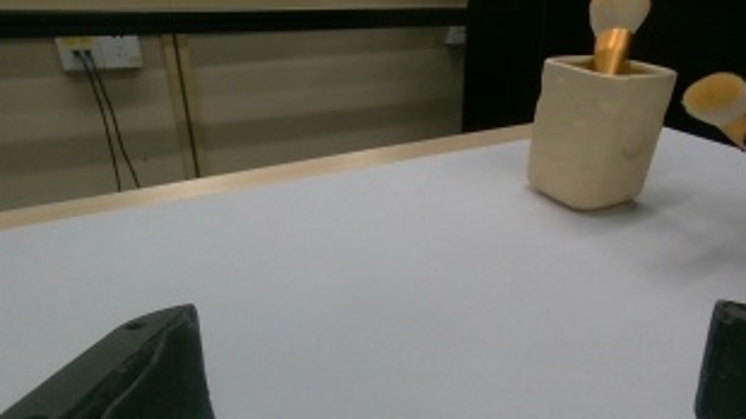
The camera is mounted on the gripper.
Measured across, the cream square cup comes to 9.7 centimeters.
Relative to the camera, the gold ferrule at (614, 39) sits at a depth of 39.7 centimeters.
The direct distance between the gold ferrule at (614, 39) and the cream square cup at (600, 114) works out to 6.5 centimeters.
